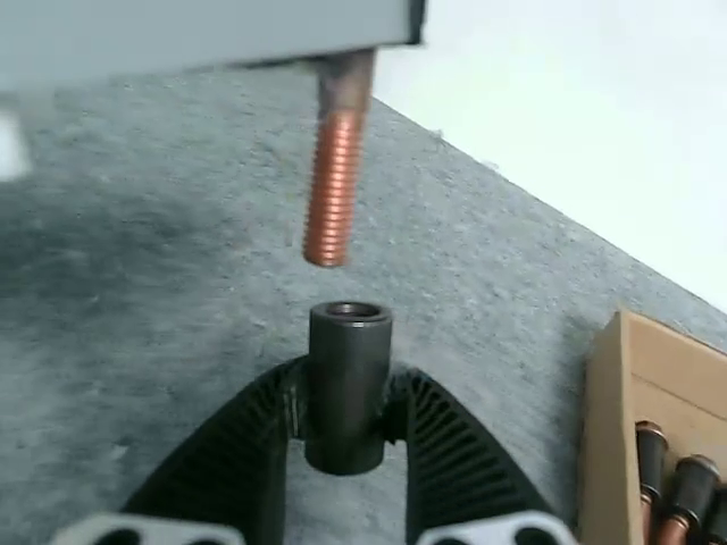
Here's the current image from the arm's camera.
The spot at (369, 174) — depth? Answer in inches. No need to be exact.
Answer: 16
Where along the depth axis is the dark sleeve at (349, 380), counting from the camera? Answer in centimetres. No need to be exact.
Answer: 10
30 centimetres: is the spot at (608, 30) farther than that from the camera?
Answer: Yes
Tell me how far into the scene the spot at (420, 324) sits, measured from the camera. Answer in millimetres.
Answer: 299
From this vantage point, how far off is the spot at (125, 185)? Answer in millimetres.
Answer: 311
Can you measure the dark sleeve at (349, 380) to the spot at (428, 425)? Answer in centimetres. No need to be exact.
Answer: 2
